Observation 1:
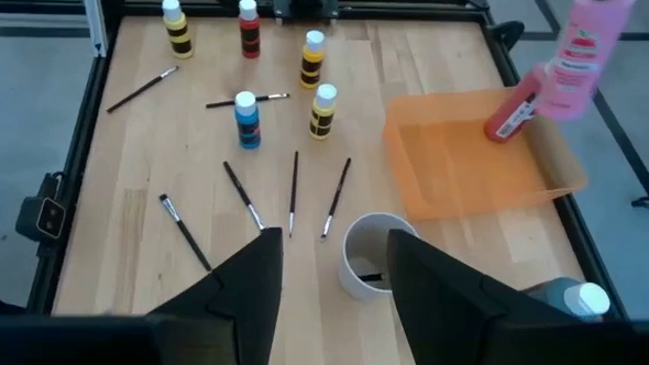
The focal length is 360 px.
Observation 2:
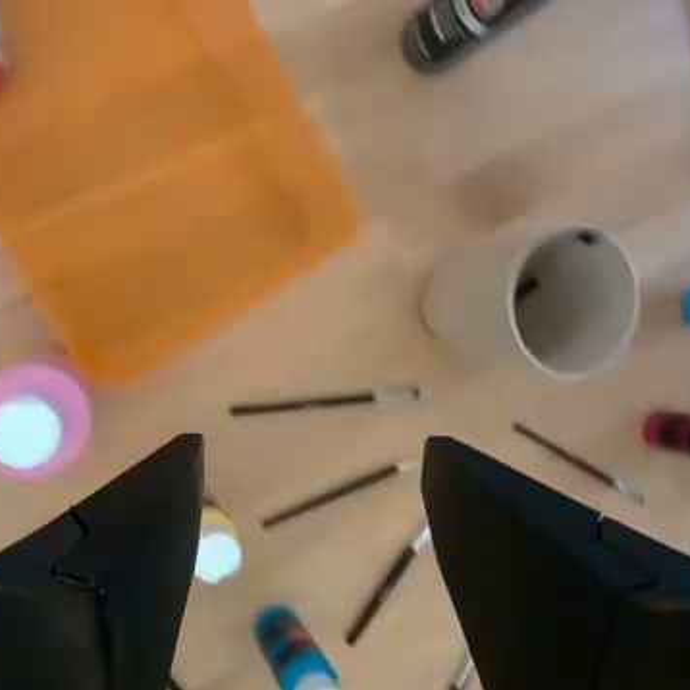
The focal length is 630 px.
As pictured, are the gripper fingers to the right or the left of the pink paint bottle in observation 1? Left.
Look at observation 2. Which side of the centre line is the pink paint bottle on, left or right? Left.
